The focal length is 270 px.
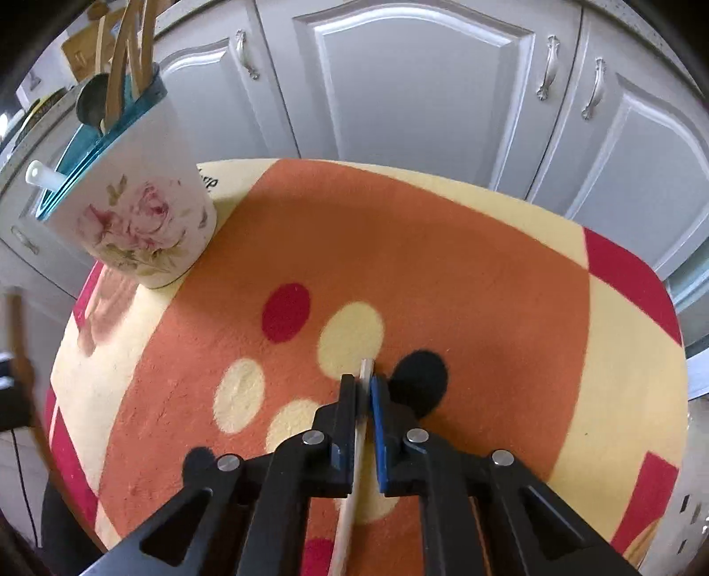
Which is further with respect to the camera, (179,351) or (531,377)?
(179,351)

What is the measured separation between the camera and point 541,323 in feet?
0.416

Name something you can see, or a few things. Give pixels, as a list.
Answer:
- pale chopstick [359,452]

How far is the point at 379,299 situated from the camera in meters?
0.143

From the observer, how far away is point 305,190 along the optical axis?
185 millimetres

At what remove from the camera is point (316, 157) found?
47.5cm

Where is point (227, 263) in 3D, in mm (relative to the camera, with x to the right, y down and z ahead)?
(-87, -34, 167)

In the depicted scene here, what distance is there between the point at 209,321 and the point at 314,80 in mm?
410

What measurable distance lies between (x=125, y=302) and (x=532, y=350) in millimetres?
295

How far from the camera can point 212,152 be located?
0.515 meters

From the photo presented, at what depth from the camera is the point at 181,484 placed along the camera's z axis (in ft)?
0.365

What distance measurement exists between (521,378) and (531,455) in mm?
41

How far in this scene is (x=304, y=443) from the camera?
7.7 centimetres

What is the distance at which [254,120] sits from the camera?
410 millimetres

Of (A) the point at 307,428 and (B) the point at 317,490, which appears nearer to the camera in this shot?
(B) the point at 317,490

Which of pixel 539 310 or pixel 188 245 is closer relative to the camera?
pixel 539 310

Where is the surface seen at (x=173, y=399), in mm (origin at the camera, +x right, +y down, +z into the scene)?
(-112, 52, 133)

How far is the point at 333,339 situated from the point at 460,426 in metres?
0.076
